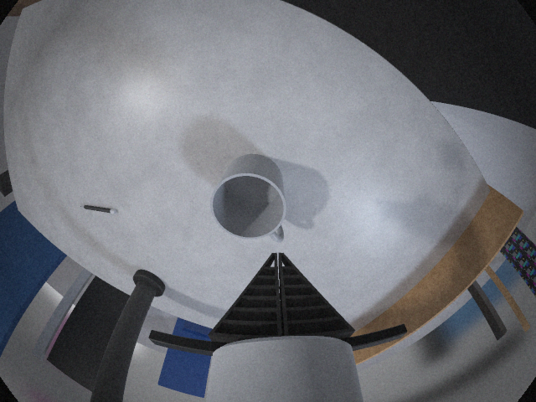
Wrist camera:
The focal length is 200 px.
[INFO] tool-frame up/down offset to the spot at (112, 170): Up 0.01 meters.
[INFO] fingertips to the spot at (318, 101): Right 0.06 meters, then up 0.10 meters, then forward 0.17 meters.
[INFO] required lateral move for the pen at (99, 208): Left.
